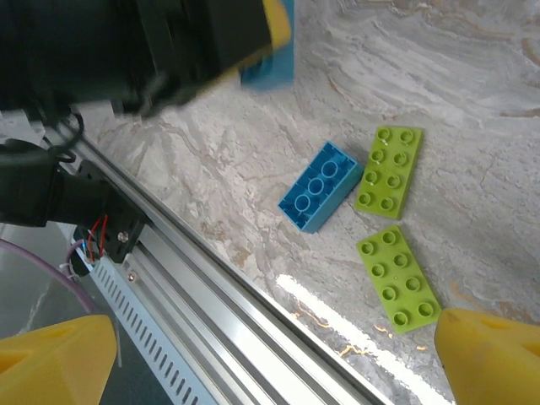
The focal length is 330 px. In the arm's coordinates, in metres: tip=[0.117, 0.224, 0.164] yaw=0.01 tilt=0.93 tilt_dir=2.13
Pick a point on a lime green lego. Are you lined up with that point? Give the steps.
Lime green lego: pixel (411, 305)
Spot straight below the gripper: (404, 314)
Gap right in the image ≈ 0.004 m
Gap up in the image ≈ 0.005 m
Image right, in the arm's axes = (cos(yaw), sin(yaw)) = (cos(0.01), sin(0.01)) = (1.000, 0.010)
Image up, in the arm's axes = (-sin(yaw), cos(yaw)) = (-0.010, 1.000)
Move = gap right × image right + gap up × image up = 0.004 × (1.000, 0.010) + 0.005 × (-0.010, 1.000) = (0.004, 0.005) m
New position = tip + move = (0.117, 0.224) + (0.004, 0.005) = (0.121, 0.229) m
Distance to move = √(0.004² + 0.005²) = 0.006 m
Lined up (within 0.02 m)? 0.006 < 0.02, so yes
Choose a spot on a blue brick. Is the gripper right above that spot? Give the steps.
Blue brick: pixel (332, 175)
Spot straight below the gripper: (404, 314)
Gap right in the image ≈ -0.038 m
Gap up in the image ≈ 0.100 m
Image right, in the arm's axes = (cos(yaw), sin(yaw)) = (cos(0.01), sin(0.01)) = (1.000, 0.010)
Image up, in the arm's axes = (-sin(yaw), cos(yaw)) = (-0.010, 1.000)
Move = gap right × image right + gap up × image up = -0.038 × (1.000, 0.010) + 0.100 × (-0.010, 1.000) = (-0.039, 0.100) m
New position = tip + move = (0.117, 0.224) + (-0.039, 0.100) = (0.078, 0.324) m
Distance to move = √((-0.039)² + 0.100²) = 0.107 m
Lined up (within 0.02 m)? 0.107 ≥ 0.02, so no
